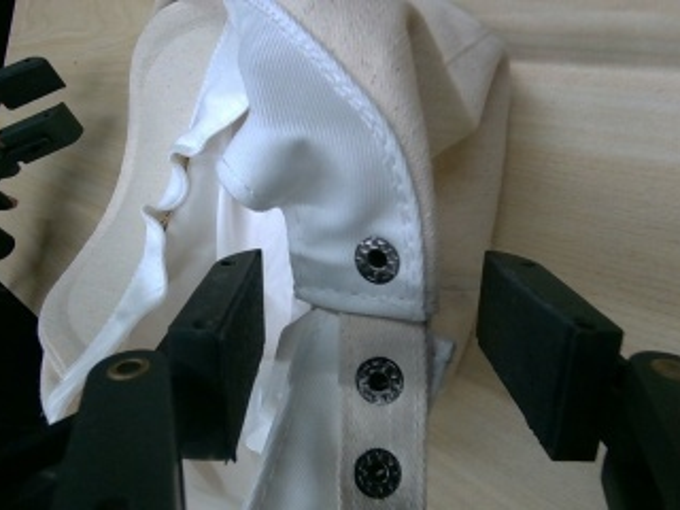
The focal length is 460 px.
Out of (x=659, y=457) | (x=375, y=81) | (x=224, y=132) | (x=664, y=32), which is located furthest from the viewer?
(x=224, y=132)

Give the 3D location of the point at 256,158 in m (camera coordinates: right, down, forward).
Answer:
(-0.017, -0.019, 0.090)

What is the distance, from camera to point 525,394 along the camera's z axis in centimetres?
8.3

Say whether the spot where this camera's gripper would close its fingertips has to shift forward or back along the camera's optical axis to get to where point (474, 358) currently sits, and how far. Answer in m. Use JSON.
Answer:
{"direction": "forward", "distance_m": 0.050}

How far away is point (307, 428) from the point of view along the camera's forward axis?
0.10 meters

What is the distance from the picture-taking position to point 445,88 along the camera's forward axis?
0.358 feet

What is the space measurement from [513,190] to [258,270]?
0.10 metres

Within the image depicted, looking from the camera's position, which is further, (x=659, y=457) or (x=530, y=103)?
(x=530, y=103)

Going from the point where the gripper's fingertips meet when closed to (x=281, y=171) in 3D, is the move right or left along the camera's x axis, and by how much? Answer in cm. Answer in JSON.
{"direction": "left", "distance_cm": 1.9}

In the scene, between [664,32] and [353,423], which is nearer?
[353,423]

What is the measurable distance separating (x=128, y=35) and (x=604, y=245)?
1.068 ft

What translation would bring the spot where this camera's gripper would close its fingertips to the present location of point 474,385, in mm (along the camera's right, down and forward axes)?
(40, 39, 49)

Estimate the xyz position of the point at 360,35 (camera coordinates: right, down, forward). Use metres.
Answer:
(0.004, -0.041, 0.086)

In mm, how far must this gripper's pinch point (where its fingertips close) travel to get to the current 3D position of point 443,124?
43

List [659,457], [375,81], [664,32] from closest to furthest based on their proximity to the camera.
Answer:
[659,457] → [375,81] → [664,32]

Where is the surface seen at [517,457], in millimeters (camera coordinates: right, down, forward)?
(58, 67, 152)

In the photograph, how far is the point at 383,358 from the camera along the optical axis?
94 mm

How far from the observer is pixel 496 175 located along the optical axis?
0.15m

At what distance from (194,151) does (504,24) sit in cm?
14.2

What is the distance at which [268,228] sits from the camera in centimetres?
21.7

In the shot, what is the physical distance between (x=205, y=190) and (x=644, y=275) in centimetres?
18.4

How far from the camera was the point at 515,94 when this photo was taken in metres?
0.16

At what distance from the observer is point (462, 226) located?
142mm

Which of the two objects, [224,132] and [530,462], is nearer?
[530,462]

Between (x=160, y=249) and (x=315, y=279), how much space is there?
147 mm

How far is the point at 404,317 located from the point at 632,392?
0.04 meters

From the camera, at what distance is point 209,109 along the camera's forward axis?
8.23 inches
